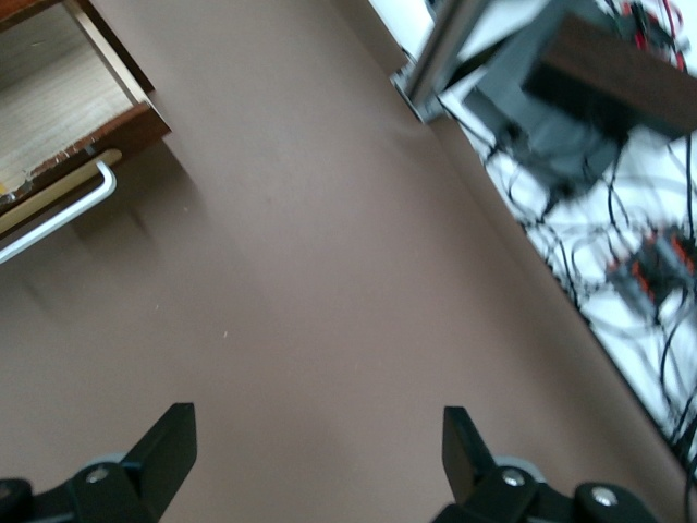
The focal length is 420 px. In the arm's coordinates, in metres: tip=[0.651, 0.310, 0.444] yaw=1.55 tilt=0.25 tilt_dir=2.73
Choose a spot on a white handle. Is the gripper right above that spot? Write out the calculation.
White handle: at (107, 185)
Spot straight below the gripper: (312, 339)
Gap right in the image ~ -0.221 m
Gap up in the image ~ 0.177 m
Image right, in the arm's axes = (cos(yaw), sin(yaw)) = (cos(1.55), sin(1.55)) = (0.021, 1.000)
Image up, in the arm's axes = (-sin(yaw), cos(yaw)) = (-1.000, 0.021)
Move = gap right * image right + gap up * image up = -0.221 * (0.021, 1.000) + 0.177 * (-1.000, 0.021) = (-0.182, -0.217) m
Goal = tip + move = (0.651, 0.310) + (-0.182, -0.217) = (0.469, 0.093) m
Length of the move = sqrt((-0.182)**2 + (-0.217)**2) = 0.283 m
Lined up (within 0.02 m)? 0.283 >= 0.02, so no
